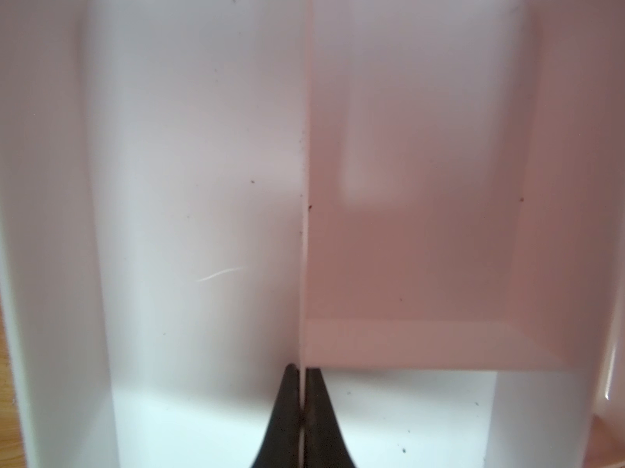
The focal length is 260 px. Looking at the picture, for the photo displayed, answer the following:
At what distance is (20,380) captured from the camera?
0.08 meters

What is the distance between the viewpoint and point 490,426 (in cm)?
11.7

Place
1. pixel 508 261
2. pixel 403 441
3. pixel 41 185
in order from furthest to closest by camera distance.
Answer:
pixel 403 441
pixel 508 261
pixel 41 185

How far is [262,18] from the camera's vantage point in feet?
0.27

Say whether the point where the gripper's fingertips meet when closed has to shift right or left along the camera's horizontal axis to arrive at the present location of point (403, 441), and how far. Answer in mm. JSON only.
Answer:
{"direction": "right", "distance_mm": 44}

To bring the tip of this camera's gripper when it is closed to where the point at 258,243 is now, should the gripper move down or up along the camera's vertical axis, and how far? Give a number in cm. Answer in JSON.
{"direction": "up", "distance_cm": 4.6}

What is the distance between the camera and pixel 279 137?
8.7 centimetres

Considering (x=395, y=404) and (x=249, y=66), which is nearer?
(x=249, y=66)

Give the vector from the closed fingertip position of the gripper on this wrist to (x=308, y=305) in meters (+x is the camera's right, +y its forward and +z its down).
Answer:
(0.001, 0.005, -0.023)

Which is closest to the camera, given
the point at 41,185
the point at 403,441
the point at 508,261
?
the point at 41,185

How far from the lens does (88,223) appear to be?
0.296 feet

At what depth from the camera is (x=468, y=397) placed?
11.3 cm

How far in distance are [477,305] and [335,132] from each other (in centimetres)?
8.1

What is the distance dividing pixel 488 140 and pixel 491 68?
0.02 metres

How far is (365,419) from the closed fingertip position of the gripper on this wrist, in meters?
0.04

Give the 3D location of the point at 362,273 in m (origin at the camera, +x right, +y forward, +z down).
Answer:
(0.019, 0.100, 0.014)

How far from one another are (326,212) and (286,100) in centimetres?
3.7

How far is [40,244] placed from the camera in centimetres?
7.8

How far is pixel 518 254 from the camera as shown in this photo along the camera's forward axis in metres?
0.10

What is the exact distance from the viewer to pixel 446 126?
0.09 meters

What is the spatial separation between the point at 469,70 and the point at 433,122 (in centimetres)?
1.8

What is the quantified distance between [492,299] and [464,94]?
7.0 cm

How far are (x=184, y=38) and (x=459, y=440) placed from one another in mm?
183

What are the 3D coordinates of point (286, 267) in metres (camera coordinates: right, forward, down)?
(-0.010, 0.097, 0.011)

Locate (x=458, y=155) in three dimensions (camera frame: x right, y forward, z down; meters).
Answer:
(0.049, 0.091, -0.025)

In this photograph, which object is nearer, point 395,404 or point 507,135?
point 507,135

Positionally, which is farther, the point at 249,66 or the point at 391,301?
the point at 391,301
